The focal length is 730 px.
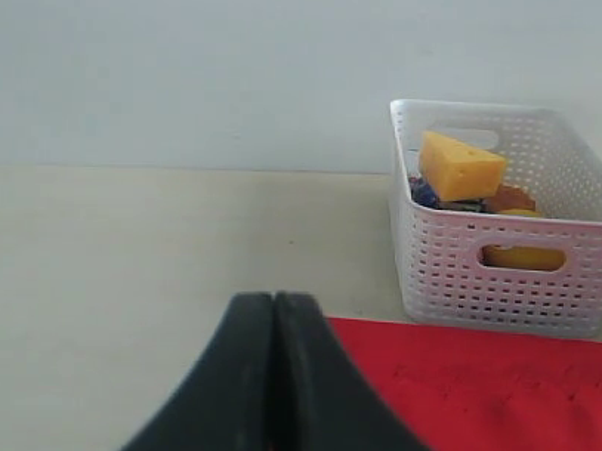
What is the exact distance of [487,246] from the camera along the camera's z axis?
451 millimetres

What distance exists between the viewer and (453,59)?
0.639 m

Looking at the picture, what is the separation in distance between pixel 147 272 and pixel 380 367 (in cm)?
18.6

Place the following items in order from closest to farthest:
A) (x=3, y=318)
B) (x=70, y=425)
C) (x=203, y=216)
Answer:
(x=70, y=425)
(x=3, y=318)
(x=203, y=216)

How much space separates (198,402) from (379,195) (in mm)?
579

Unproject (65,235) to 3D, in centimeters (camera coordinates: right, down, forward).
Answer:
(-18.4, 0.8, 56.8)

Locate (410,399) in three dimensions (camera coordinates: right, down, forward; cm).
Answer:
(6.0, 9.6, 41.9)

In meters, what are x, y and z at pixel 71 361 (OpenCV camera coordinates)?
(-0.137, 0.080, 0.441)

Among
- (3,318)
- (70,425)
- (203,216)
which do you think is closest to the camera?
(70,425)

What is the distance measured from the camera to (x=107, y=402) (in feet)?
1.355

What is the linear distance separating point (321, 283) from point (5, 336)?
0.695ft

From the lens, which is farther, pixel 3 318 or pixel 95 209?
pixel 95 209

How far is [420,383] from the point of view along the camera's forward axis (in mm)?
432

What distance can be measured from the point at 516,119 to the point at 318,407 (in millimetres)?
573

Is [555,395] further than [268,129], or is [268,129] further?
[268,129]

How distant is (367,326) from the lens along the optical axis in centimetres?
47.5

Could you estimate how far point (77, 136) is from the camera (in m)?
0.668

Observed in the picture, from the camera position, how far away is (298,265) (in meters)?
0.546

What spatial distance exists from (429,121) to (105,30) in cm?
29.1

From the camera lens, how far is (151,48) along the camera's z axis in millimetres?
625

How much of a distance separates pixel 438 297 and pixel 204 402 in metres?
0.401

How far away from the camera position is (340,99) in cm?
65.6
